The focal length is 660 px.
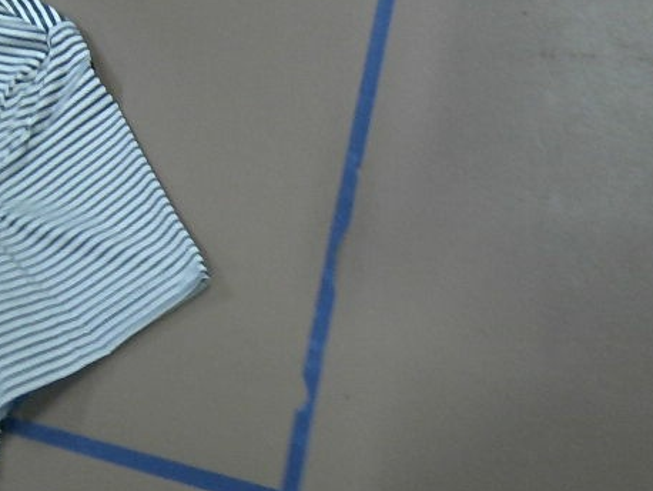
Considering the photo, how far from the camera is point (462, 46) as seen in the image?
35.0cm

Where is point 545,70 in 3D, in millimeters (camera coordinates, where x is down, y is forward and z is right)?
(-88, 334, 110)

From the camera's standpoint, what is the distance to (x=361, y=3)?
374 millimetres

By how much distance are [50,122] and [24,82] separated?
4.0cm

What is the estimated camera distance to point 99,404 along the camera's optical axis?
1.202 feet

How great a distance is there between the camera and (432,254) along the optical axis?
0.33 m

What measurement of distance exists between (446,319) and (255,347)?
0.10m

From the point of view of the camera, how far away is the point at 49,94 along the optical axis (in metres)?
0.41

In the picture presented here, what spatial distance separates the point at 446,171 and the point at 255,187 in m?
0.10

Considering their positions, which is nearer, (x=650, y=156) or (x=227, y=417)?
(x=650, y=156)

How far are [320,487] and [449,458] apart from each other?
0.07m

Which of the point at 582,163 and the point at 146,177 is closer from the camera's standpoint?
the point at 582,163

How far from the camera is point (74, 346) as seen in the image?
37.8cm

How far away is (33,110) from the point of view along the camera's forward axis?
1.375ft

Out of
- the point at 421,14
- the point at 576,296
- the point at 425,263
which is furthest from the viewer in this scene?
the point at 421,14

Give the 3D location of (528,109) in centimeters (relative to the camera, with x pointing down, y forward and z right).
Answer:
(-6.8, 33.2, 10.1)

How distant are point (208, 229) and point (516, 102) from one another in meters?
0.18

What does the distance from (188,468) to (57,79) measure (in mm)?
250

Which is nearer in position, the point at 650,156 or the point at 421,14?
the point at 650,156

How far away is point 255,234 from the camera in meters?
0.36

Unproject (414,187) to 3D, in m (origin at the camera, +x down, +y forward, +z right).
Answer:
(-0.030, 0.341, 0.045)

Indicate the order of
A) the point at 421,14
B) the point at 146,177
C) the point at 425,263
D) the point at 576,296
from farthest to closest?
the point at 146,177
the point at 421,14
the point at 425,263
the point at 576,296

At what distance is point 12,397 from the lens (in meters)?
0.37
